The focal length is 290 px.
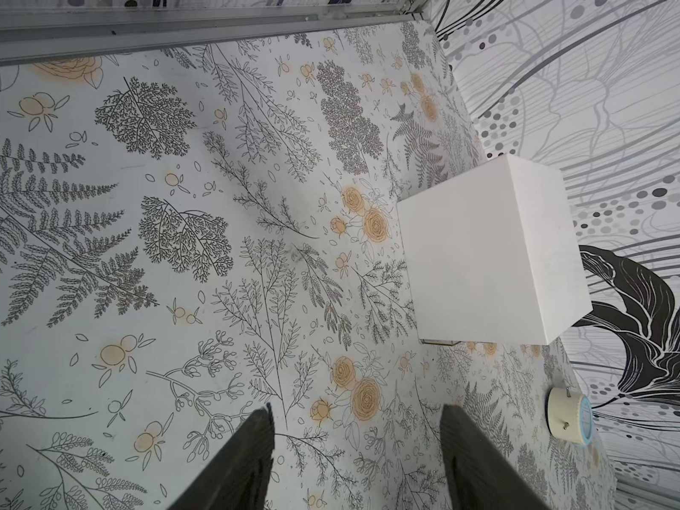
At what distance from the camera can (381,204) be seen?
357 millimetres

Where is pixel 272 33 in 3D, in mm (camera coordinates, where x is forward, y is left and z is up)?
(315, 72, 224)

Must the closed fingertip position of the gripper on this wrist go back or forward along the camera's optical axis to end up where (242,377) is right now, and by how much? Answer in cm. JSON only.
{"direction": "forward", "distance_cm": 14.0}

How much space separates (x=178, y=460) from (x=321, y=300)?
0.155 metres

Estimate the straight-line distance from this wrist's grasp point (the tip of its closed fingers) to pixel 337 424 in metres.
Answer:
0.207

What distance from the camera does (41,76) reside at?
196 millimetres

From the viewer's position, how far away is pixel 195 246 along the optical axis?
0.231 metres

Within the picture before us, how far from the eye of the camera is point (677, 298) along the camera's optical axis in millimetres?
494

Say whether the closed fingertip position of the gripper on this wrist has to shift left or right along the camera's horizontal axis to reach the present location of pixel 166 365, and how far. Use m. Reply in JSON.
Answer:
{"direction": "left", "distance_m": 0.127}

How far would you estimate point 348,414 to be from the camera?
0.284 meters

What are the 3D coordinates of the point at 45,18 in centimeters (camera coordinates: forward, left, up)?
(23.8, 23.1, 17.4)

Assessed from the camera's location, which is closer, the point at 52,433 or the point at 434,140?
the point at 52,433

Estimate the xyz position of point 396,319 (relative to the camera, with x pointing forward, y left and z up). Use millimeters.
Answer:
(341, -68, -73)

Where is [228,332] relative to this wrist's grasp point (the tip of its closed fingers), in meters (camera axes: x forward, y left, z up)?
(0.140, 0.094, -0.007)

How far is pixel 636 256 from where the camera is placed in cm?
50.3

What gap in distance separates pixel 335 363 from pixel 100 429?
17.7cm

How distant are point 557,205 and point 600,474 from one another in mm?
704

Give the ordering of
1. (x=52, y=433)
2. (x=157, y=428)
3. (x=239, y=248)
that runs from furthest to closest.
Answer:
(x=239, y=248)
(x=157, y=428)
(x=52, y=433)

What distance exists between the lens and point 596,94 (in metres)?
0.439

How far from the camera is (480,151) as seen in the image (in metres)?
0.551

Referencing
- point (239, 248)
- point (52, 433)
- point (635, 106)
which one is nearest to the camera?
point (52, 433)

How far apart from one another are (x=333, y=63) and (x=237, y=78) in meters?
0.131

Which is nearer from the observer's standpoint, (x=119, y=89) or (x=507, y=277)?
(x=119, y=89)

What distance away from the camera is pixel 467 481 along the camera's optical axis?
0.072 m

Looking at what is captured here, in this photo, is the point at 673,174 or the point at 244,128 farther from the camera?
the point at 673,174

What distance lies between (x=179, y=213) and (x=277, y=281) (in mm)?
94

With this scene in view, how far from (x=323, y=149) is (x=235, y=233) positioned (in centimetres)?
13.5
